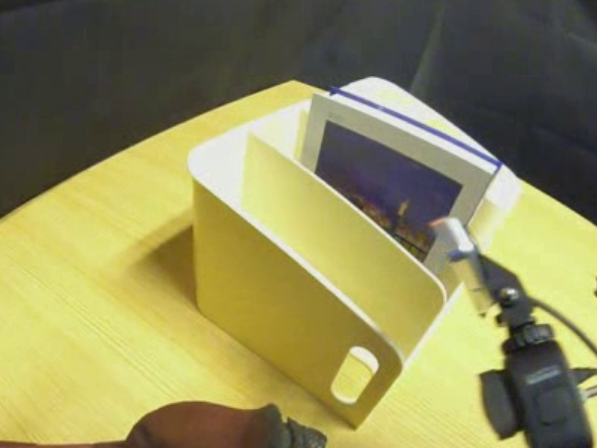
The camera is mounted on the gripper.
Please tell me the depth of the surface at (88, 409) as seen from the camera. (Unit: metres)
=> 0.376
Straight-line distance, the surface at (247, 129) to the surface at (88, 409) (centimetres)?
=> 33.6
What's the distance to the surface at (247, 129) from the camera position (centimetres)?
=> 44.8
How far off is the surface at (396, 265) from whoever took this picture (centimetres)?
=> 42.0
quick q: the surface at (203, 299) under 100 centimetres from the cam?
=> Yes
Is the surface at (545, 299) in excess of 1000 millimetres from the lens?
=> No
